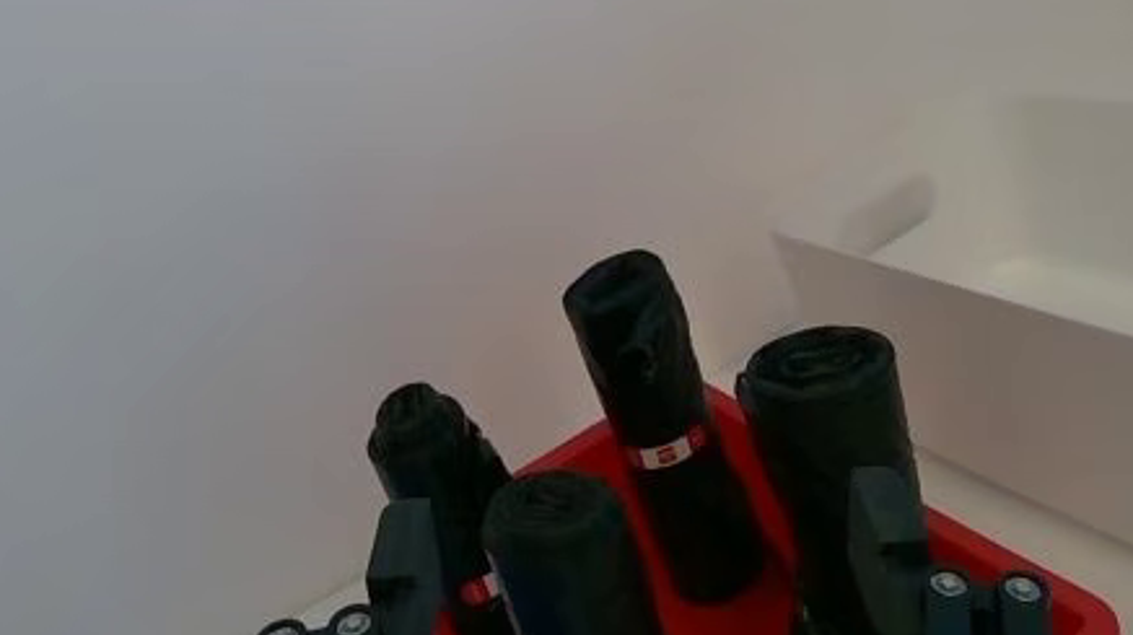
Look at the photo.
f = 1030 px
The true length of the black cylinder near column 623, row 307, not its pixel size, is 0.160 metres.
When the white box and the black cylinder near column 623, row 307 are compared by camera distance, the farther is the white box.
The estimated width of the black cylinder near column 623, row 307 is 0.039 metres.
